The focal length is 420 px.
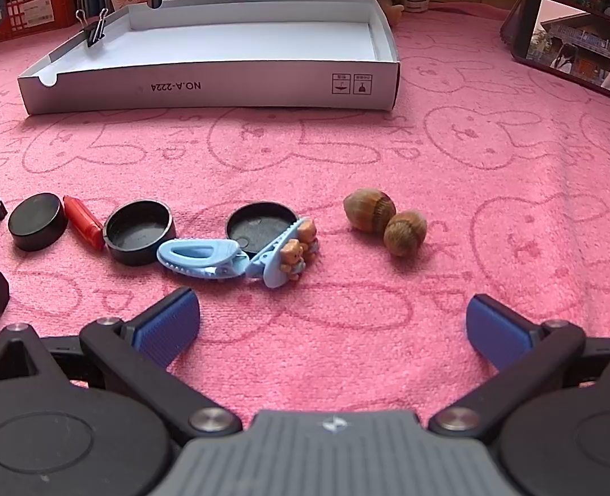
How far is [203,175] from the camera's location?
22.3 centimetres

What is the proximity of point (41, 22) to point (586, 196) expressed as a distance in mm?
744

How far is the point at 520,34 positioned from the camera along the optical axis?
0.351 metres

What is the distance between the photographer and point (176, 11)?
1.396ft

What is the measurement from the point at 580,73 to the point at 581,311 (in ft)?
1.002

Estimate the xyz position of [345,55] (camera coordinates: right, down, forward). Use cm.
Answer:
(3.5, -17.1, 34.8)

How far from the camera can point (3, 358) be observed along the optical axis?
0.233ft

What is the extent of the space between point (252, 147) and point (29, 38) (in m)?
0.548

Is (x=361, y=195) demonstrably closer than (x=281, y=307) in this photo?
No

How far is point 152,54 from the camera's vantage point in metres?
0.365

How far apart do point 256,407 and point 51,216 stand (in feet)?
0.455

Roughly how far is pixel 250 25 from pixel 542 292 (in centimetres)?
40.9

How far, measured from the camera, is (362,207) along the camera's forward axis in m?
0.184

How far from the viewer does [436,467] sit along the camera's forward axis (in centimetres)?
4.8

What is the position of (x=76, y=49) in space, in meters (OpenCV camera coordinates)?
(-0.232, -0.187, 0.340)

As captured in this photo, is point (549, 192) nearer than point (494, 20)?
Yes

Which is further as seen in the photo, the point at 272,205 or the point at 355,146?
the point at 355,146

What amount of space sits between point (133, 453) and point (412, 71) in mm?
353

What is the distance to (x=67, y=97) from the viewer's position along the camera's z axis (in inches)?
10.82

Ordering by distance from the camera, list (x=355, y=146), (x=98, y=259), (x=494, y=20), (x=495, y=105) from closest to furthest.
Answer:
(x=98, y=259) → (x=355, y=146) → (x=495, y=105) → (x=494, y=20)

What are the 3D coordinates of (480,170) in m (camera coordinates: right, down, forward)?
(0.102, -0.044, 0.228)

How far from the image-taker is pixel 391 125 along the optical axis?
262 mm

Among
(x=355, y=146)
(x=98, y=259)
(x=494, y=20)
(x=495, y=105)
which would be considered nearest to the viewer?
(x=98, y=259)
